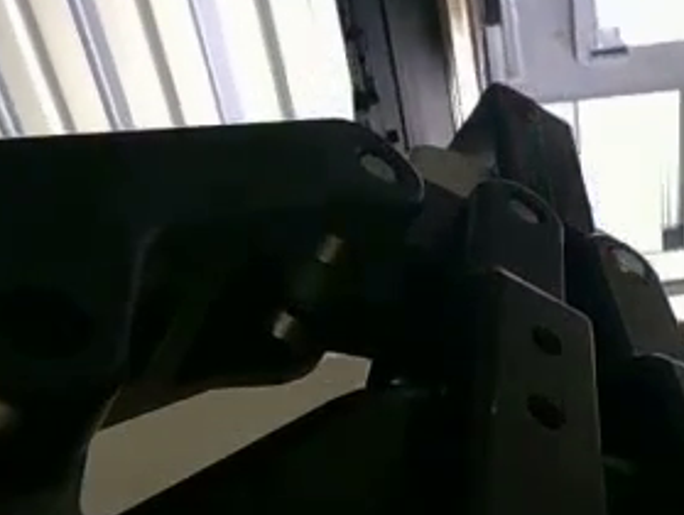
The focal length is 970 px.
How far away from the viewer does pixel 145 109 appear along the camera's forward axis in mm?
355

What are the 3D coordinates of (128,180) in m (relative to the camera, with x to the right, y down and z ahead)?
(-0.019, -0.007, 0.092)

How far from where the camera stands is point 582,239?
124 millimetres

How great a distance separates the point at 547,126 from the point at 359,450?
3.26 inches

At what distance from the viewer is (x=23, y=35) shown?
344 millimetres

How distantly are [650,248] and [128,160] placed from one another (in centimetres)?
30.7

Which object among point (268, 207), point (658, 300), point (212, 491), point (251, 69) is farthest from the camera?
point (251, 69)

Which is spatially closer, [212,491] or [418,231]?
[212,491]

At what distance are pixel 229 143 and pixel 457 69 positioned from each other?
80 millimetres

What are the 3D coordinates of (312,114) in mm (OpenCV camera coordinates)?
(-10, -51, 347)

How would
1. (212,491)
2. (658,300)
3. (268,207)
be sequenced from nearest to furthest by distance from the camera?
1. (212,491)
2. (268,207)
3. (658,300)

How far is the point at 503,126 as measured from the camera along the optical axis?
0.474 feet

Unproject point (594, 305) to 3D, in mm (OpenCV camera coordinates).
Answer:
(30, 6, 113)

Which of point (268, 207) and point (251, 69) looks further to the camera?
point (251, 69)

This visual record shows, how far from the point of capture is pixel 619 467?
0.09m

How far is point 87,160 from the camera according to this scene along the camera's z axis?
92 millimetres

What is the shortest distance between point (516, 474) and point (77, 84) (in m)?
0.31

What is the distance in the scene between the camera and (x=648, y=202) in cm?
35.4

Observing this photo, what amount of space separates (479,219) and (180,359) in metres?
0.04

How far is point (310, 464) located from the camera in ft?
0.26

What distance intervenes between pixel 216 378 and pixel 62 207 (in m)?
0.03

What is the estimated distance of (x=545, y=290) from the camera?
10.4 centimetres

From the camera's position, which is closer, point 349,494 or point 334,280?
point 349,494
